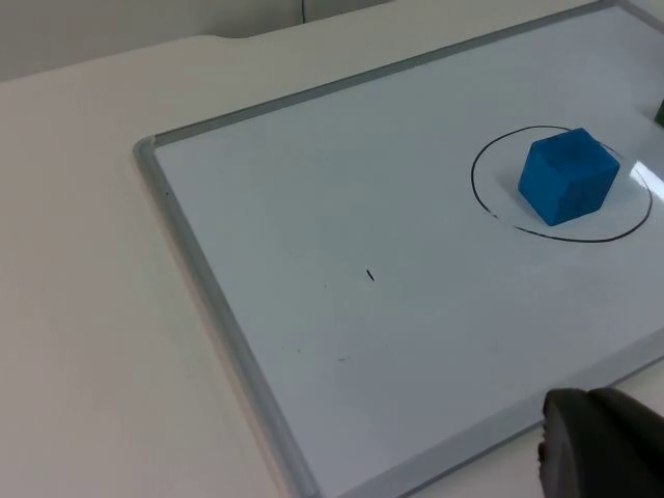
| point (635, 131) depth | 0.59 metres |
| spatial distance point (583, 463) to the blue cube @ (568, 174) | 0.43 metres |
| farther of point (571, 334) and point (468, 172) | point (468, 172) |
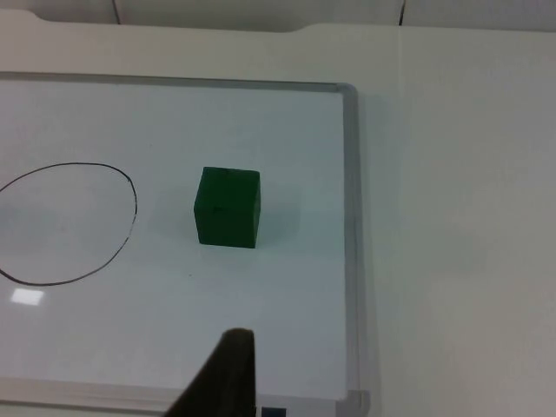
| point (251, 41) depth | 0.69 metres |
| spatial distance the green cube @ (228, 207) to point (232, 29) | 0.42 metres |
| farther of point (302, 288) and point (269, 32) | point (269, 32) |
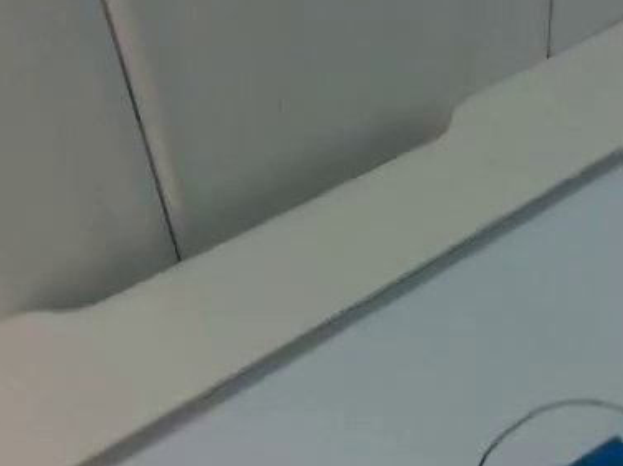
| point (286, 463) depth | 0.61 metres |
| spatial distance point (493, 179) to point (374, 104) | 0.12 metres |
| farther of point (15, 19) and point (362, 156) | point (362, 156) |
